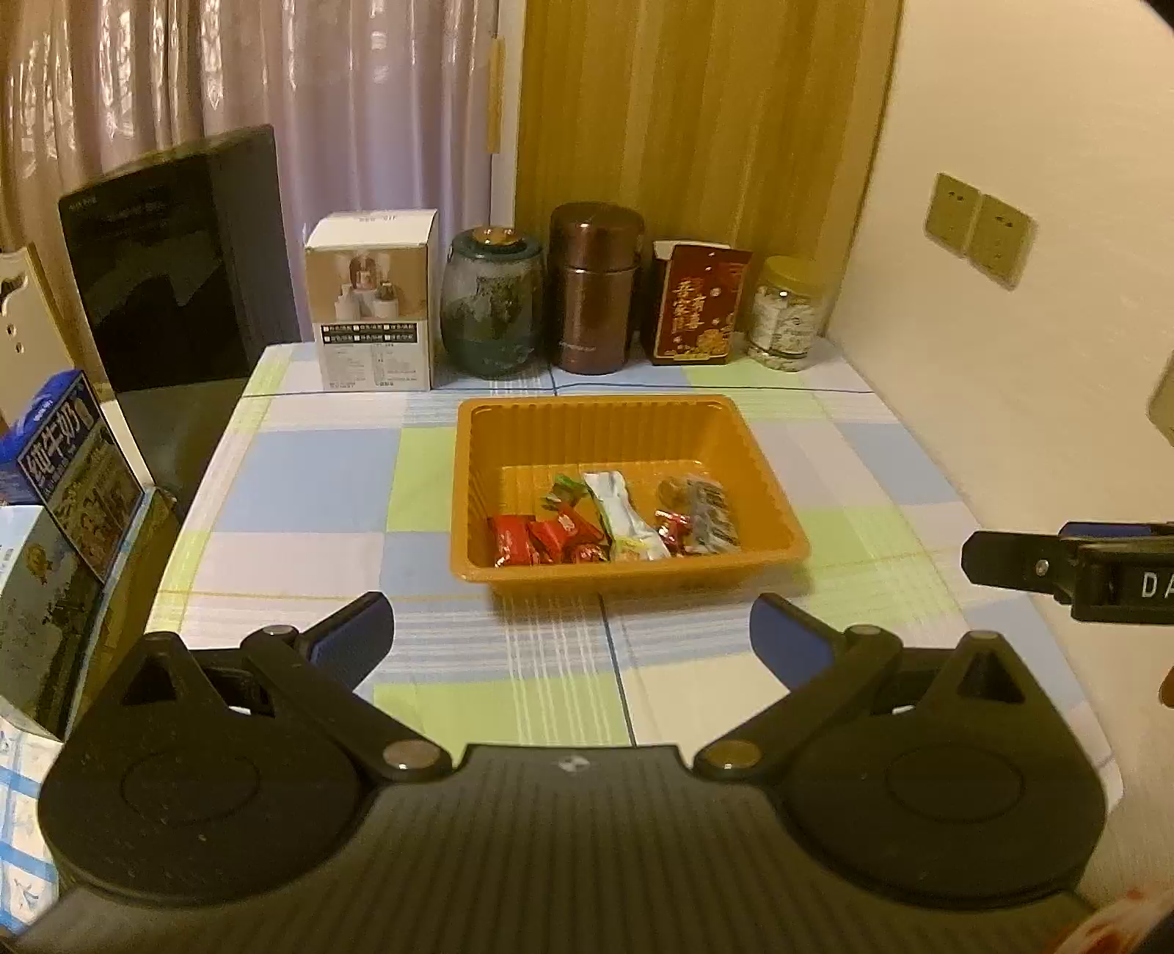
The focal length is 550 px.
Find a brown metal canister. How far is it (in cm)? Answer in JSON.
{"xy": [596, 240], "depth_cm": 57.2}
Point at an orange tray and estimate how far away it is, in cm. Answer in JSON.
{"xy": [511, 442], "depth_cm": 52.9}
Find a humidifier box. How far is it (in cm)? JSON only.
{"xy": [368, 263], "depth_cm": 50.6}
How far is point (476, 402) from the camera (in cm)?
51.2
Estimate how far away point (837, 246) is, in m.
0.715
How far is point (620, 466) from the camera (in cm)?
55.3
